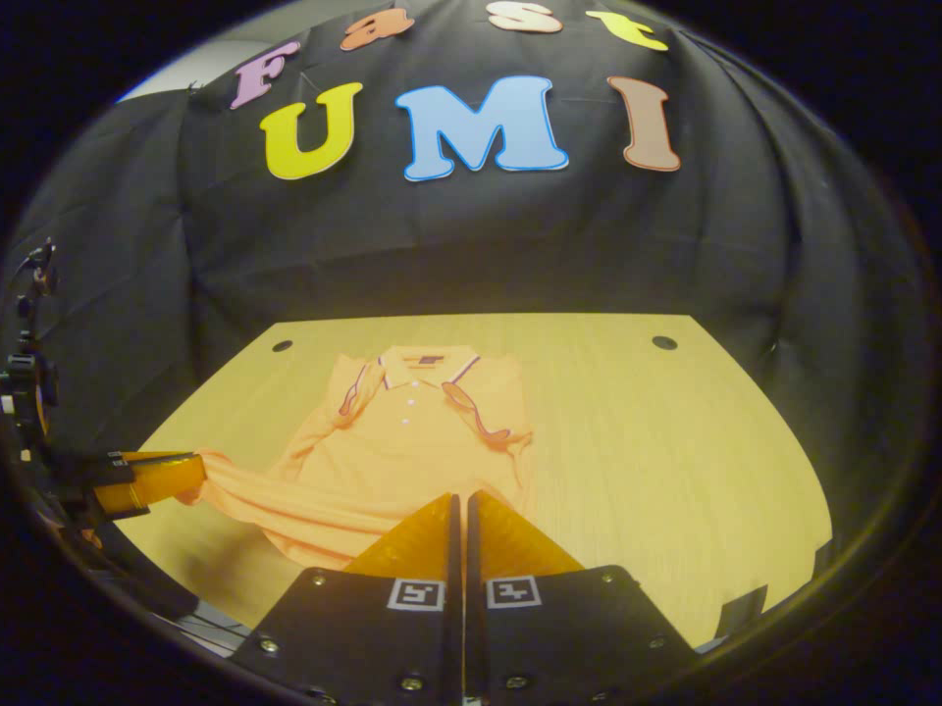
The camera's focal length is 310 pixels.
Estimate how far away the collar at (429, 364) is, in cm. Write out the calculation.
Actual span ~ 15.1 cm
Edges: (384, 367), (473, 362)
Span in pixels = sqrt((473 - 384)**2 + (367 - 362)**2) = 89 px
Depth = focal length * actual span / span in pixels = 310 * 15.1 / 89 = 52.6 cm
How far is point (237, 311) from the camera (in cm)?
81.5
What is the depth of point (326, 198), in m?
0.606
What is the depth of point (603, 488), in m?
0.286
